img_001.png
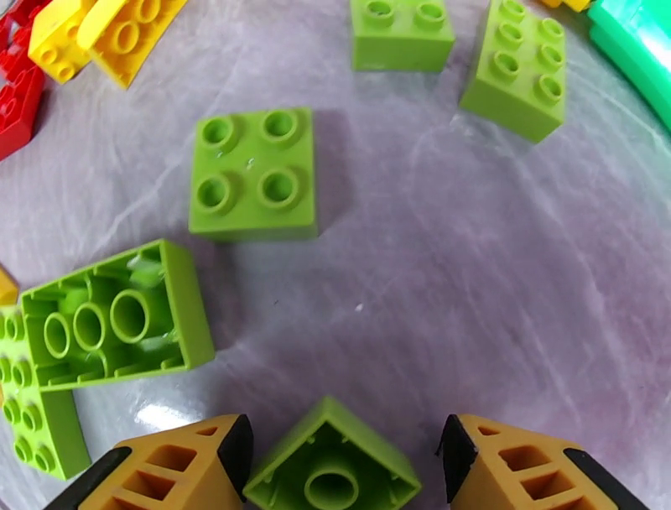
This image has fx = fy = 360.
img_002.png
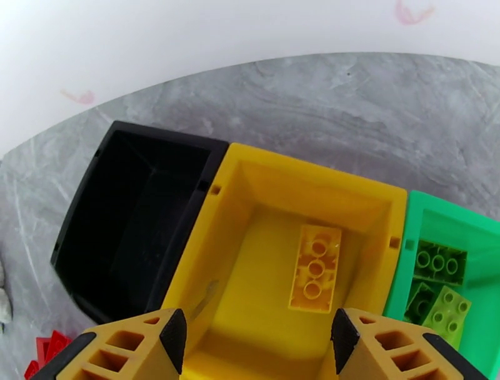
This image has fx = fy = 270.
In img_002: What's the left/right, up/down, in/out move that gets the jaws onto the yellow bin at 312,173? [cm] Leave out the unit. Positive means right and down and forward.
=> +3.2, -2.2, +8.9
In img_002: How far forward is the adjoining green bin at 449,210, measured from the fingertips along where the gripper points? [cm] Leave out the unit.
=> 5.5
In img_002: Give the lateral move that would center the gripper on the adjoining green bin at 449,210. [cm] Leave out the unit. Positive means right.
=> +12.1
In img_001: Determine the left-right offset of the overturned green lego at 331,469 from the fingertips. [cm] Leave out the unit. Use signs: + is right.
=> -0.5
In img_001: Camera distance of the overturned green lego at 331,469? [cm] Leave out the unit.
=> 7.1
